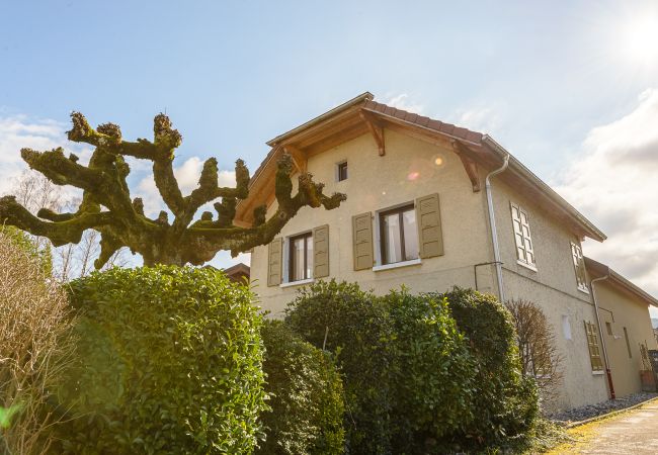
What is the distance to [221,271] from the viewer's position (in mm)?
4238

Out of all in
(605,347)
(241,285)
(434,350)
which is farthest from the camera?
(605,347)

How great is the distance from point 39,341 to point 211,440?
1423mm

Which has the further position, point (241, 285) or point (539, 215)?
point (539, 215)

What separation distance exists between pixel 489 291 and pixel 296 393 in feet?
20.5

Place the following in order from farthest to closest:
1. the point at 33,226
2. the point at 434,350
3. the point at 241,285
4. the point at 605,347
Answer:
the point at 605,347 > the point at 33,226 > the point at 434,350 > the point at 241,285

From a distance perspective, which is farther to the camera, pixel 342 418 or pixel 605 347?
pixel 605 347

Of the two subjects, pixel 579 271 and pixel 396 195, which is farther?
pixel 579 271

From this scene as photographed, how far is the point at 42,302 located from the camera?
3299 millimetres

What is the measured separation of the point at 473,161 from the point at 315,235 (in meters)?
4.84

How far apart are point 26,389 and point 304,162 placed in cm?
1154

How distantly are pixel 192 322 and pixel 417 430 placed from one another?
155 inches

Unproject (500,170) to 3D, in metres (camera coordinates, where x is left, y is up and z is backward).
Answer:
(-3.92, 1.31, -10.19)

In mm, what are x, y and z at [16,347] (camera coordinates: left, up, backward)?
(2161, -830, -3088)

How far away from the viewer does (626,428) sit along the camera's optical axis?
8562 mm

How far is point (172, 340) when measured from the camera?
11.6 ft

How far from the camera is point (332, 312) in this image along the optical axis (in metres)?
5.92

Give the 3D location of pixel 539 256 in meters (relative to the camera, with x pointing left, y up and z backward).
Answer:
(-5.90, -0.81, -12.54)

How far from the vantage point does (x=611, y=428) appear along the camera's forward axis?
8680 millimetres

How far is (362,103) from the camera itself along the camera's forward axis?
12.0 m

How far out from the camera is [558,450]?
6738 mm

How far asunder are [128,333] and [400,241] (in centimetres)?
860

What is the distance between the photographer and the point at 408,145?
1182 cm
